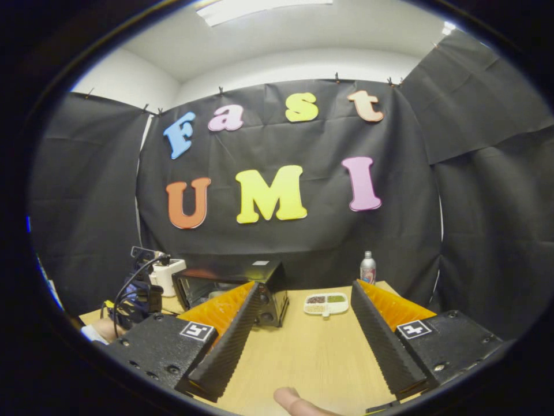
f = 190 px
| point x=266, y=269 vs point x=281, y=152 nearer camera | Point x=266, y=269 |
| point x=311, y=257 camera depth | 82.1 centimetres |
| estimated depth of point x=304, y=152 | 89.8 centimetres |
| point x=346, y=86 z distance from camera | 90.2 centimetres |
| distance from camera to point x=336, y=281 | 78.3 centimetres |
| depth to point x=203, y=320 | 8.4 centimetres |
